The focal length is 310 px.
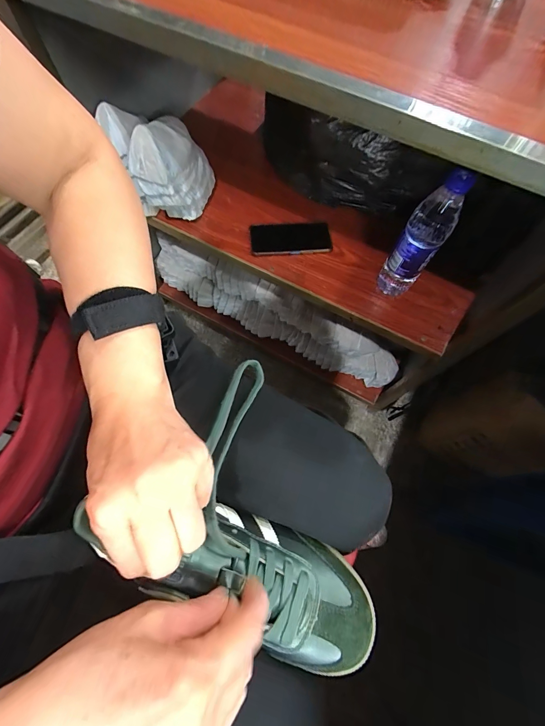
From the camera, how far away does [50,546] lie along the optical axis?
0.235 m

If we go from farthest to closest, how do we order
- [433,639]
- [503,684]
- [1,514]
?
[433,639] > [503,684] > [1,514]

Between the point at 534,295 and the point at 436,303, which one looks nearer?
the point at 534,295

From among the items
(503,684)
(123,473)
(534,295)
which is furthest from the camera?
(503,684)

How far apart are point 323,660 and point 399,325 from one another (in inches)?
19.39

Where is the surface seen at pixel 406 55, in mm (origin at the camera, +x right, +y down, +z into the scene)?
(144, -331, 330)

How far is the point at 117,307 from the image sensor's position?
0.210m

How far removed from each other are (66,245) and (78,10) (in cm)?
35.4

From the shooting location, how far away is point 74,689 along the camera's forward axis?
13.0 cm

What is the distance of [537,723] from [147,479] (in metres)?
1.199

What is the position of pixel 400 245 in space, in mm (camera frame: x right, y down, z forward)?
(206, -189, 492)

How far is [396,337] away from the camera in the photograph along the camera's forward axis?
570 millimetres

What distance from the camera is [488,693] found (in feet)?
2.597

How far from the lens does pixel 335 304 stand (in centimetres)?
58.3

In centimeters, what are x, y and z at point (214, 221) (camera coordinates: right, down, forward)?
(-12.4, -30.1, 65.2)

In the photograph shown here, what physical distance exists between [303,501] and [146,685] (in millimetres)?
142

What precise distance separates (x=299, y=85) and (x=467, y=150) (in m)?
0.173

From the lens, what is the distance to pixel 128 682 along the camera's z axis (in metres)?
0.133

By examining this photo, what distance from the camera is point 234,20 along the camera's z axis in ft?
1.175

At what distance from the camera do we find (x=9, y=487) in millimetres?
230

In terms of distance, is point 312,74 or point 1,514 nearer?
point 1,514

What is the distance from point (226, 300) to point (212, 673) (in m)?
0.824

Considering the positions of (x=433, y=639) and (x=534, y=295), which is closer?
(x=534, y=295)
